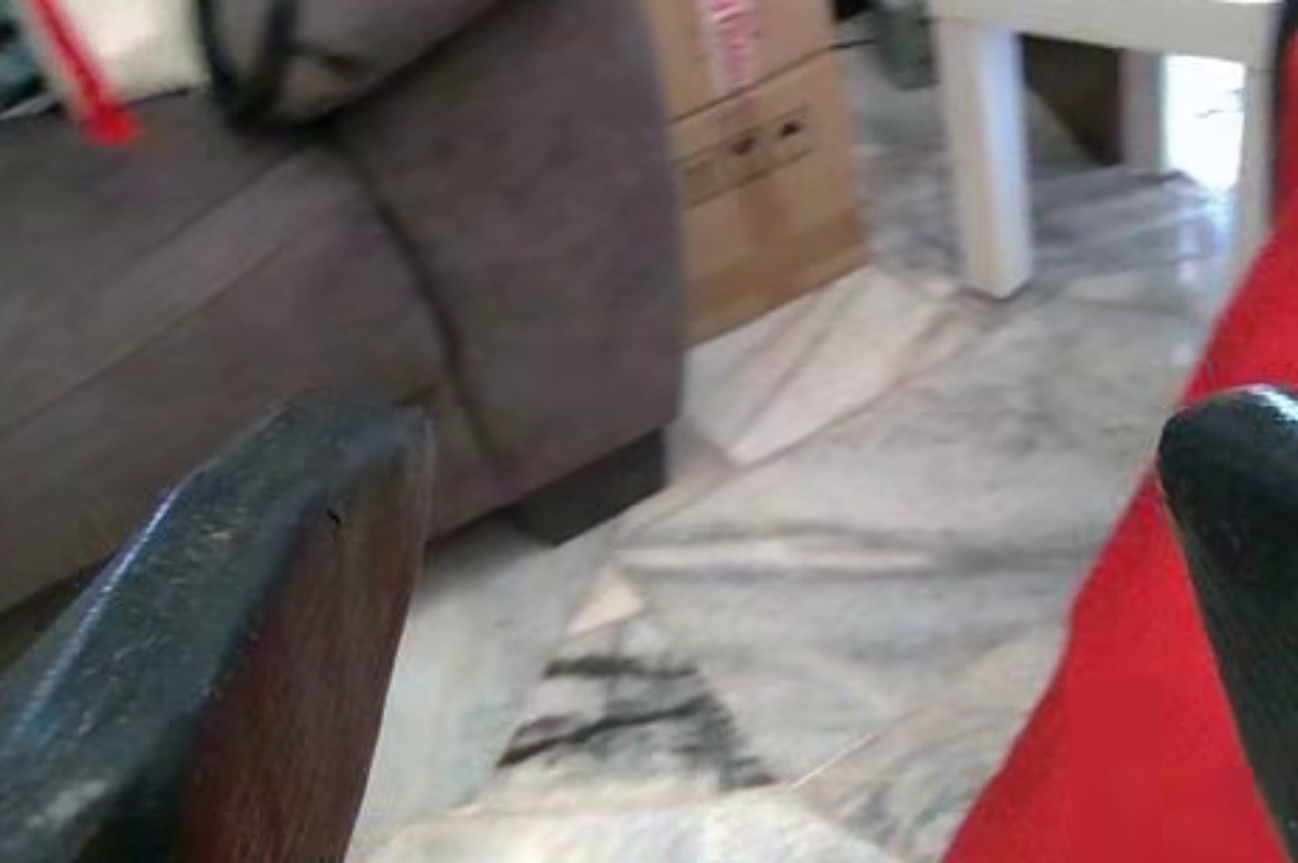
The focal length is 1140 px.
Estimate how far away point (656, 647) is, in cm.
87.0
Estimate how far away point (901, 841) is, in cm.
70.5
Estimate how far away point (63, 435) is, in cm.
68.2
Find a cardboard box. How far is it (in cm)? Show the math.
Pixel: (763, 162)
Edges: (755, 88), (779, 303)
Size in the image = √((779 - 755)² + (303 - 88)²) = 216 px
True size ≈ 22.3 cm
Distance = focal length · true size / size in the image = 1140 · 22.3 / 216 = 117.7 cm
